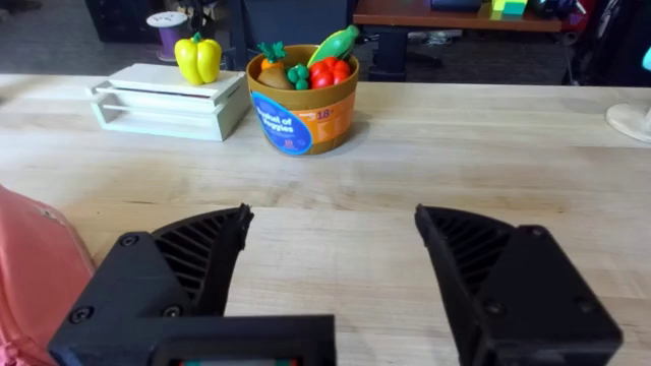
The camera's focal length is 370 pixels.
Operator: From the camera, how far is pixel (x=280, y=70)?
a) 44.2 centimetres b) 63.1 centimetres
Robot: a)
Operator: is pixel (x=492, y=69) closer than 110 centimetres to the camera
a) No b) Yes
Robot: a)
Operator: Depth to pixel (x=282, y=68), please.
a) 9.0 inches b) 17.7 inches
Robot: b)
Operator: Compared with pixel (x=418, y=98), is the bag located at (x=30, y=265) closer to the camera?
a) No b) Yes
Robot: b)
